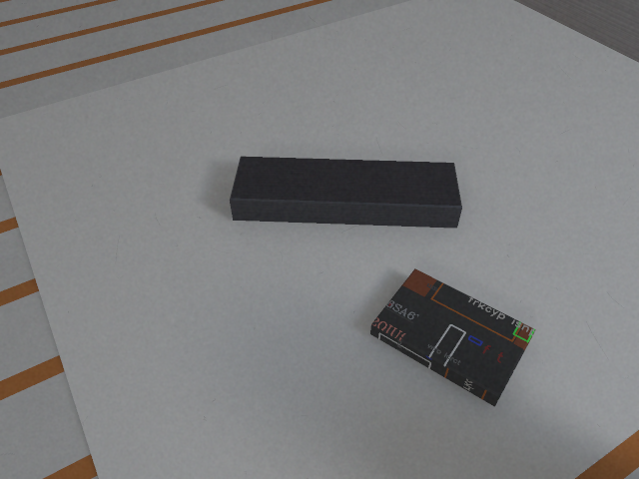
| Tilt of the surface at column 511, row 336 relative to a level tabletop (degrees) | 0° |
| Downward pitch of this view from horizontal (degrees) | 47° |
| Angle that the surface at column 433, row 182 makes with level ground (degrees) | 0° |
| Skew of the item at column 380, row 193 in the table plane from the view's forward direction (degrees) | 86° |
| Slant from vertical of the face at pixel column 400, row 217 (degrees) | 0° |
